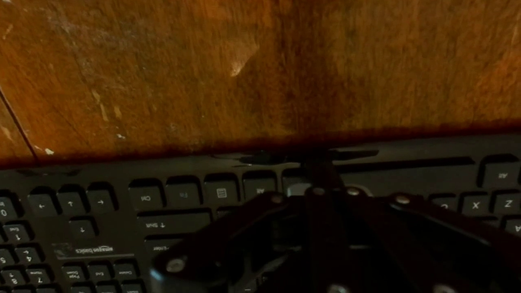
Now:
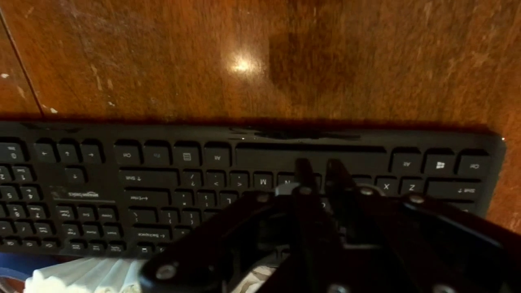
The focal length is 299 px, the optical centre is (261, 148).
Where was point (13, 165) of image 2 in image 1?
[4, 223]
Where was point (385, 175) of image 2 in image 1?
[473, 191]
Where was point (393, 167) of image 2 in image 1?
[484, 180]
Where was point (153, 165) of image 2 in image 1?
[179, 207]
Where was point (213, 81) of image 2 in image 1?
[249, 95]
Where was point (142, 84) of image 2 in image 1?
[158, 108]
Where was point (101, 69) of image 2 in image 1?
[106, 94]
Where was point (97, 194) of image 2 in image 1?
[111, 248]
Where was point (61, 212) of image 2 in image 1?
[68, 274]
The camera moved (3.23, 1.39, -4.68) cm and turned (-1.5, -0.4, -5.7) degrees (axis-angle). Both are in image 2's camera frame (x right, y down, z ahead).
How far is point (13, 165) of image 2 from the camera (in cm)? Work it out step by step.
In image 1: (4, 223)
Lens distortion: small
With the camera's turn undone = (4, 223) rotated by (1.5, 0.4, 5.7) degrees = (3, 189)
Parallax in y = 189 − 165 = 24 px
Pixels from centre = 189 − 148 = 41 px
Depth = (focal length × move down − pixels from centre × move ahead) / parallax = (299 × 1.39 − 41 × (-4.68)) / 24 = (415.61 − (-191.88)) / 24 = 607.49 / 24 = 25.3 cm
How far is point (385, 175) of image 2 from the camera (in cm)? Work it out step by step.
In image 1: (473, 191)
Lens distortion: small
With the camera's turn undone = (473, 191) rotated by (1.5, 0.4, 5.7) degrees = (470, 204)
Parallax in x = 470 − 385 = 85 px
Pixels from centre = 470 − 261 = 209 px
Depth = (focal length × move right − pixels from centre × move ahead) / parallax = (299 × 3.23 − 209 × (-4.68)) / 85 = (965.77 − (-978.12)) / 85 = 1943.89 / 85 = 22.9 cm
